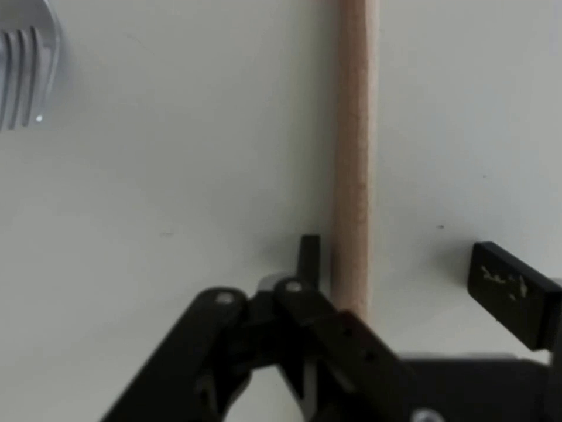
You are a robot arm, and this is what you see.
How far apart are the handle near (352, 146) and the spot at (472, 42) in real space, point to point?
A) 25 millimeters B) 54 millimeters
B

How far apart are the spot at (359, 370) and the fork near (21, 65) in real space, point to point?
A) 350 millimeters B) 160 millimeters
B

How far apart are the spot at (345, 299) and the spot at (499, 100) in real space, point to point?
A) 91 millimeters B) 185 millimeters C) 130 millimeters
A

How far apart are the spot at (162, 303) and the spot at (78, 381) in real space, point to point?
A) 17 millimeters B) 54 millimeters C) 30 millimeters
B

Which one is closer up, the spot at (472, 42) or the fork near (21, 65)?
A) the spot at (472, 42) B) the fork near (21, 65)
A

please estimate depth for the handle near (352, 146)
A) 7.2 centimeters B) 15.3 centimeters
B

